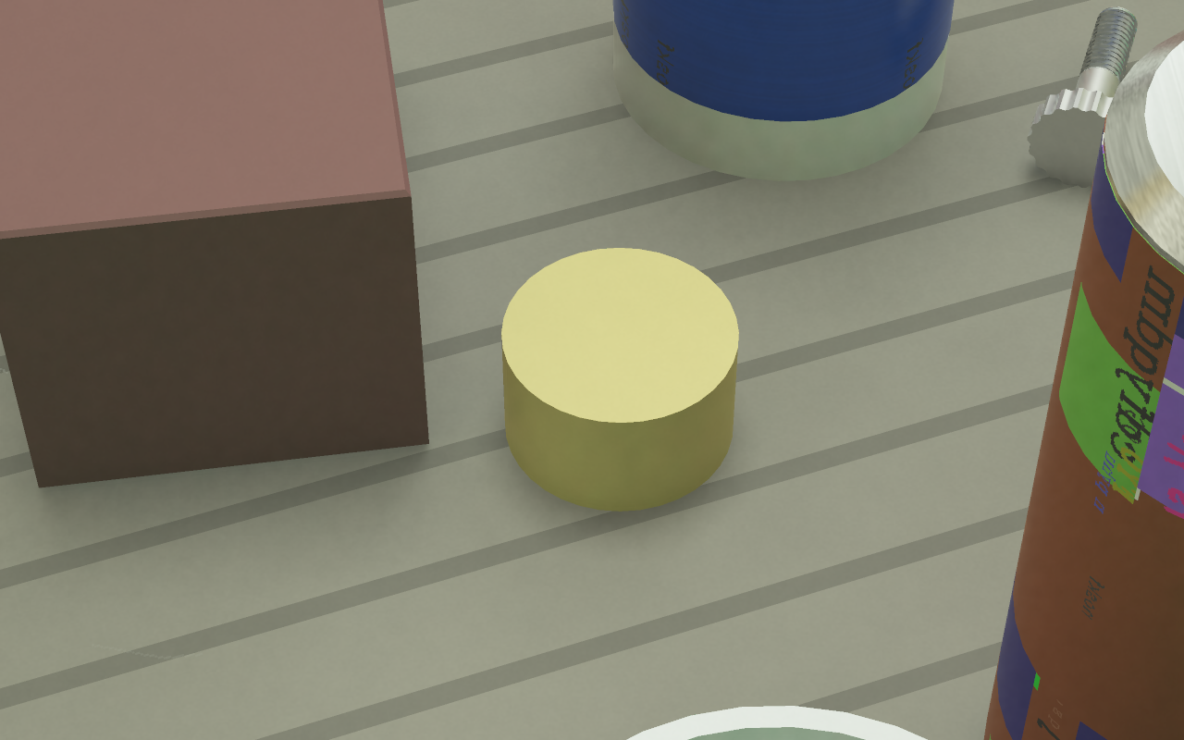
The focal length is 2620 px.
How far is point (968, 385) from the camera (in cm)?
45.1
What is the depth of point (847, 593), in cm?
42.1
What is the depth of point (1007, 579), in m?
0.423
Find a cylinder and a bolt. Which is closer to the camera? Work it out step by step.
Cylinder: pixel (619, 378), depth ≈ 42.2 cm
Bolt: pixel (1084, 109), depth ≈ 47.0 cm
Compare the depths: 42.2 < 47.0
Answer: cylinder
